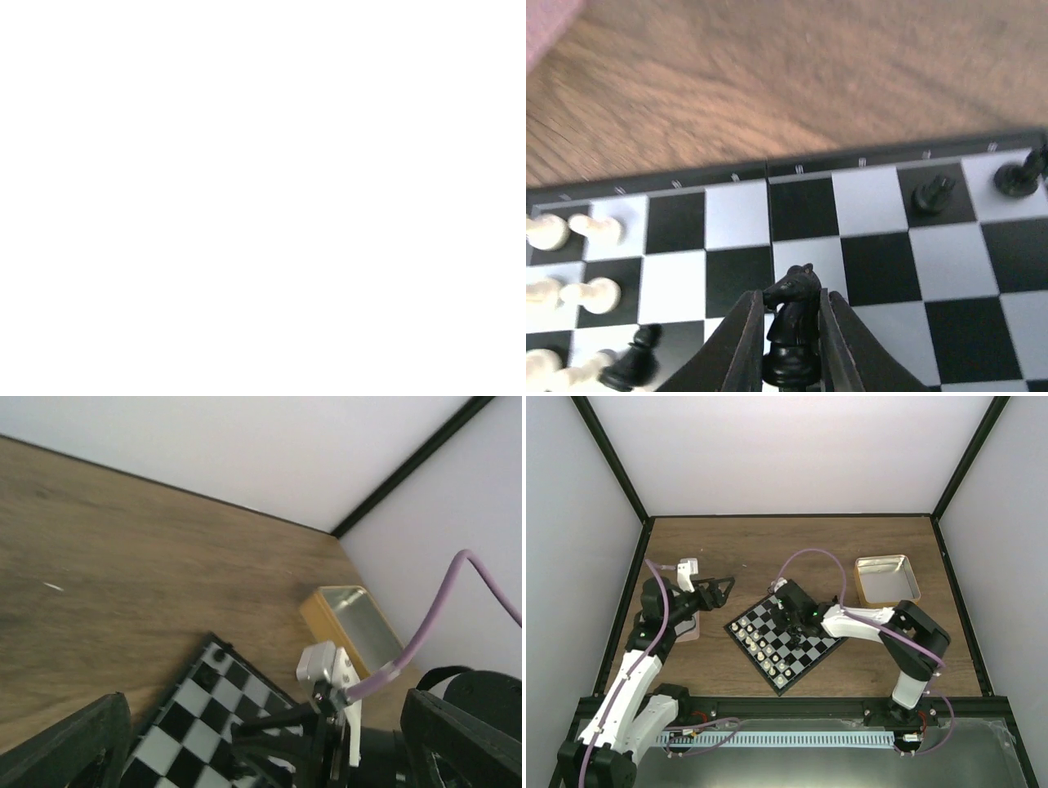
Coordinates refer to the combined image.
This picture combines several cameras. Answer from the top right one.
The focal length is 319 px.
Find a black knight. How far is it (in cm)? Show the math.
Location: (791, 327)
Edge pixels: (770, 328), (817, 328)
Apparent span = 817 − 770 = 47 px
Actual span ≈ 1.3 cm
Distance from the camera = focal length × actual span / apparent span = 319 × 1.3 / 47 = 8.8 cm
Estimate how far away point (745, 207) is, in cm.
15.9
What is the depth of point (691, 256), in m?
0.15
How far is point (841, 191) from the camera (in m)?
0.16
